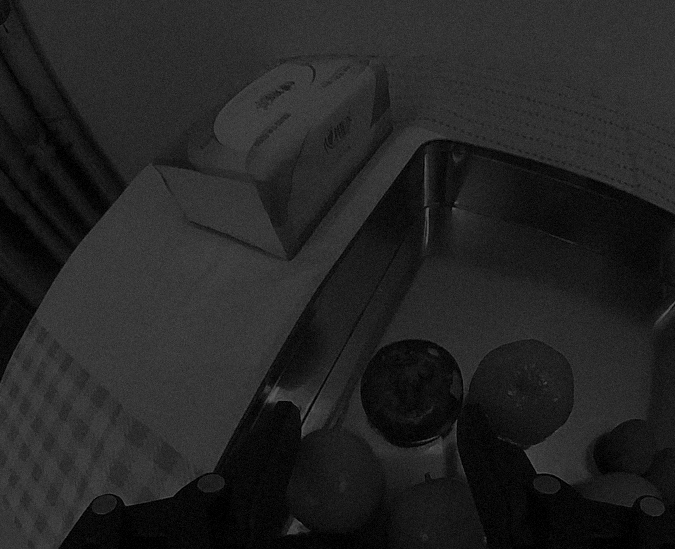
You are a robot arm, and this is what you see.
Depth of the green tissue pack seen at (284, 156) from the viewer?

Approximately 7.5 in

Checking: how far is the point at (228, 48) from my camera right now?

Approximately 17.9 in

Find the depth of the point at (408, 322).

Approximately 7.3 in

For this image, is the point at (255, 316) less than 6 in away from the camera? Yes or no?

No

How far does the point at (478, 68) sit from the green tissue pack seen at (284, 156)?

Approximately 10.6 in

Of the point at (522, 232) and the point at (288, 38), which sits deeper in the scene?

The point at (288, 38)

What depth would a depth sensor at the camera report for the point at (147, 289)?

Approximately 9.4 in

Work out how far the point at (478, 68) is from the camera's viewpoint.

Approximately 13.1 in

